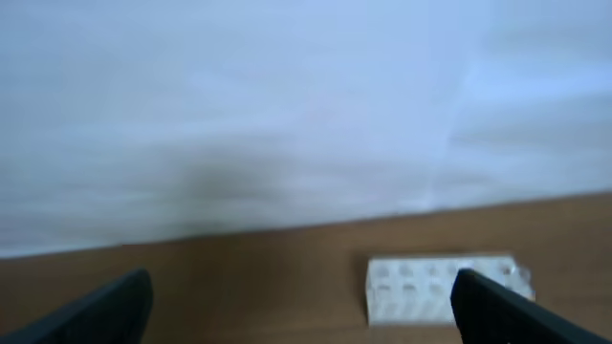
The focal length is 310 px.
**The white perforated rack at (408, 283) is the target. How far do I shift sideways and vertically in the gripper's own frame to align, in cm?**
12.3 centimetres to the right; 20.5 centimetres down.

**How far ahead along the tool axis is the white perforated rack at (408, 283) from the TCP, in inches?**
8.0 inches.

